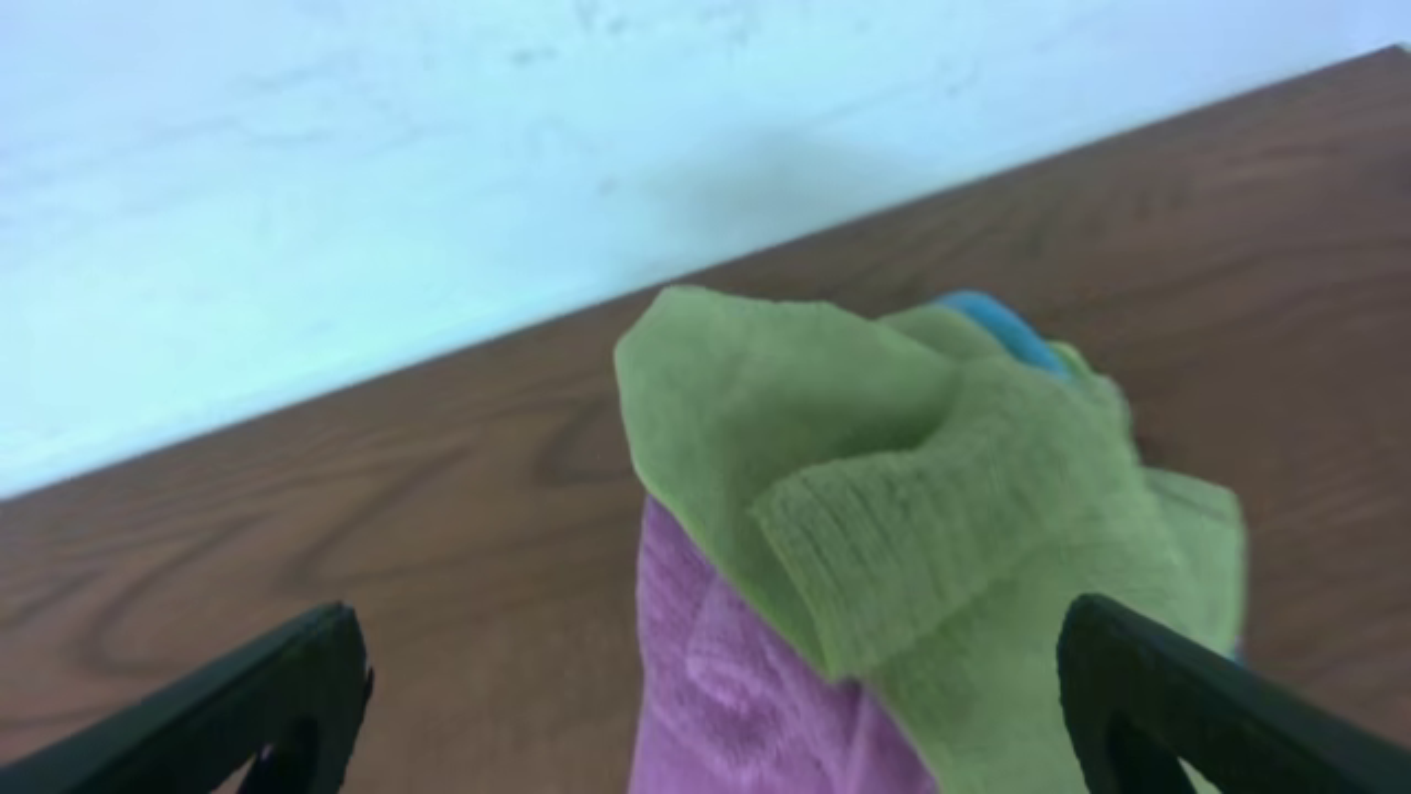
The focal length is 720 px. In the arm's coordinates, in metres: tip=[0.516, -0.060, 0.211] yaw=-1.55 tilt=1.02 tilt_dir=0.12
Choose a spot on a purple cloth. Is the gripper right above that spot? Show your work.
Purple cloth: pixel (746, 731)
Going straight down, the gripper lands at: (779, 776)
Gap right in the picture ≈ -0.012 m
Gap up in the picture ≈ 0.014 m
Picture right, in the arm's axes = (cos(yaw), sin(yaw)) = (cos(-1.55), sin(-1.55)) = (0.021, -1.000)
Picture up, in the arm's axes = (-sin(yaw), cos(yaw)) = (1.000, 0.021)
Move = gap right · picture right + gap up · picture up = -0.012 · (0.021, -1.000) + 0.014 · (1.000, 0.021) = (0.014, 0.012) m
Goal = tip + move = (0.516, -0.060) + (0.014, 0.012) = (0.530, -0.048) m
Length of the move = √(0.014² + 0.012²) = 0.018 m
Lined up (within 0.02 m)? 0.018 < 0.02, so yes
